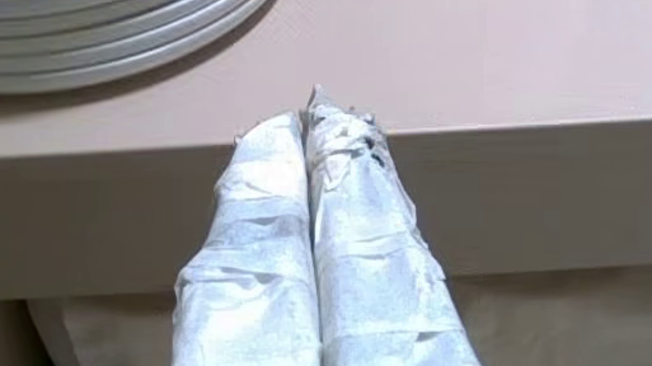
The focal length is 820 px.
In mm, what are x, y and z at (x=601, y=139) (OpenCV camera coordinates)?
(108, -17, 335)

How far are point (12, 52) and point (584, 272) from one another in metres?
0.423

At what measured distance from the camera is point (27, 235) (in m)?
0.342

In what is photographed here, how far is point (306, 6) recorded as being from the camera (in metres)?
0.390

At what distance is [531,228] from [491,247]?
0.76 inches

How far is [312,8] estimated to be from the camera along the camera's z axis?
390 mm

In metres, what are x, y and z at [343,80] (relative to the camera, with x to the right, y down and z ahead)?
(0.007, -0.043, 0.345)

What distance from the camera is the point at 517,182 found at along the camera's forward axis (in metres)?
0.344

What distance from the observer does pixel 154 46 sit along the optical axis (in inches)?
13.05

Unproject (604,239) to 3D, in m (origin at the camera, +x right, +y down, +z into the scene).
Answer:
(0.124, 0.025, 0.384)

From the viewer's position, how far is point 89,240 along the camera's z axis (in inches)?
13.66

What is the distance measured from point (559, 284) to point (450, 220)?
0.247m

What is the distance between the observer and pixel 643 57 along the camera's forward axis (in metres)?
0.360

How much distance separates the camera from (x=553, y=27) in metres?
0.375

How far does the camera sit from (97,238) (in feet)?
1.135

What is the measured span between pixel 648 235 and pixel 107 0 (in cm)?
26.0

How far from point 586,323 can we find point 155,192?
14.71 inches
